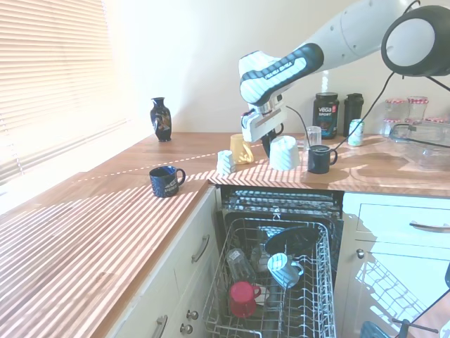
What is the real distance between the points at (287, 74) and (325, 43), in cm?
10.7
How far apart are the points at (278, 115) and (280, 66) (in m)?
0.311
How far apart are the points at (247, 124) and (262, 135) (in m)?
0.094
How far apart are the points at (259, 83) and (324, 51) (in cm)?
17.7
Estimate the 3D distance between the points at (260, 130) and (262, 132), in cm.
1.2
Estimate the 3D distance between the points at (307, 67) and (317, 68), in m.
0.023
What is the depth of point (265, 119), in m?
0.936
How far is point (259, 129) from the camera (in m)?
0.922
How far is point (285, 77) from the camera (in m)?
0.679
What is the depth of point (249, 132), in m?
0.892
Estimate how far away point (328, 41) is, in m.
0.604
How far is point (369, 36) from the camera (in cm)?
54.6
